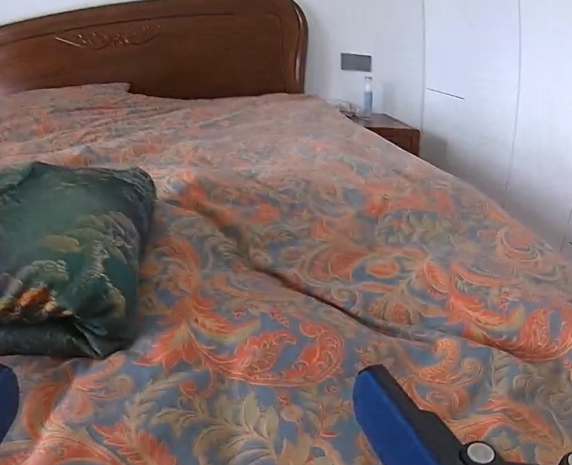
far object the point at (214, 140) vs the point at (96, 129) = point at (96, 129)
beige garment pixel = Not in view.
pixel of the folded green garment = (20, 251)
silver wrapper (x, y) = Silver wrapper not visible.
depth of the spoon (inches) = No spoon in this image.
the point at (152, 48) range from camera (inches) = 66.6
